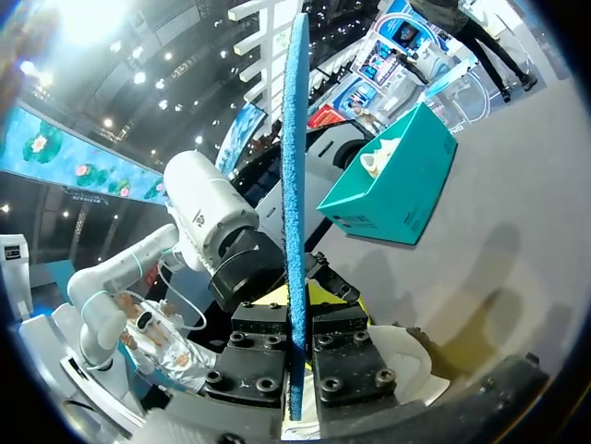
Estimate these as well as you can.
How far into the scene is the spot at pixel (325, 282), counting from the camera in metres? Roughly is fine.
about 0.2 meters
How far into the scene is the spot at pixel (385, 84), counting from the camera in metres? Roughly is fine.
about 5.2 meters
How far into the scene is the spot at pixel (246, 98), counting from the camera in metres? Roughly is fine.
about 6.0 meters
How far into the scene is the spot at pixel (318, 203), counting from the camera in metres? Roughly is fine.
about 2.7 meters
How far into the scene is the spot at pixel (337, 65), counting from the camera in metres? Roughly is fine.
about 6.3 meters
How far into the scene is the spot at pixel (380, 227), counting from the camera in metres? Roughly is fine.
about 0.4 meters
